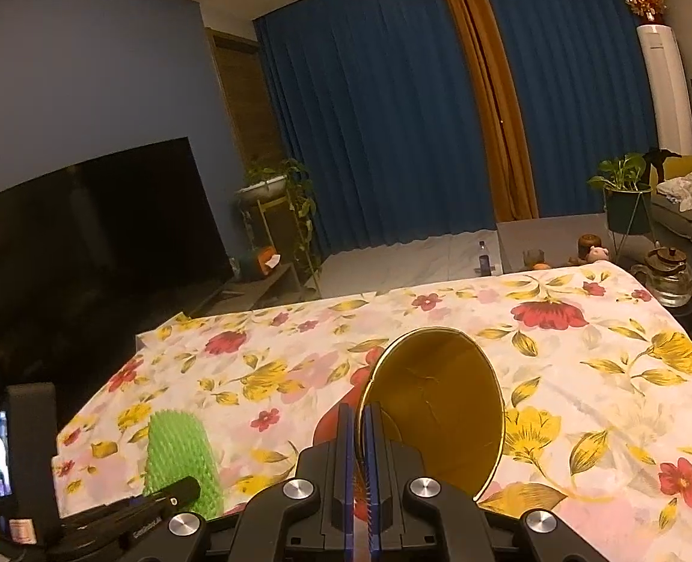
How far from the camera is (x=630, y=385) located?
0.732ft

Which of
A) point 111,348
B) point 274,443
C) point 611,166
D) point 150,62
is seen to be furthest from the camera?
point 150,62

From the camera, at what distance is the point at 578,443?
0.647 feet

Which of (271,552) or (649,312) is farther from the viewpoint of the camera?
(649,312)

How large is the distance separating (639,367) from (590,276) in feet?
0.63

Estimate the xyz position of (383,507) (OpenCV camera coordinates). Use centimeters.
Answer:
(0.8, 5.1, 7.2)

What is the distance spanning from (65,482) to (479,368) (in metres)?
0.44

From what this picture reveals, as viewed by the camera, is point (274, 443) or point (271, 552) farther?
point (274, 443)

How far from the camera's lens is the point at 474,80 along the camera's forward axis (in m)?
2.55

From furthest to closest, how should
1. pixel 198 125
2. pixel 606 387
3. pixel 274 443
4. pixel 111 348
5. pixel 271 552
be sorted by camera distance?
pixel 198 125 → pixel 111 348 → pixel 274 443 → pixel 606 387 → pixel 271 552

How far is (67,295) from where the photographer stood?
3.341 ft

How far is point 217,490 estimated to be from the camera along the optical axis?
22.9cm

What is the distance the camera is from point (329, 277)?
2.90m

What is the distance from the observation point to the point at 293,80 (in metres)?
2.92

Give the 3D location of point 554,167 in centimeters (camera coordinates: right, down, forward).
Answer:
(166.7, -96.9, 259.8)

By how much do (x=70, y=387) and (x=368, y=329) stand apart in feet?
3.77

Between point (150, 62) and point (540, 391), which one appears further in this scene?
point (150, 62)

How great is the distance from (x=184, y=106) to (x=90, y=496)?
2219 millimetres

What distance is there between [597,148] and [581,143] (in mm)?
158

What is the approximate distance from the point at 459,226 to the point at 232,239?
184.2 centimetres

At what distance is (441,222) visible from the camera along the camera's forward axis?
306.9cm

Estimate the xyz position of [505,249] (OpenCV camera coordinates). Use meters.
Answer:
(0.654, -0.144, 1.433)

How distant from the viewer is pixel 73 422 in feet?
1.34
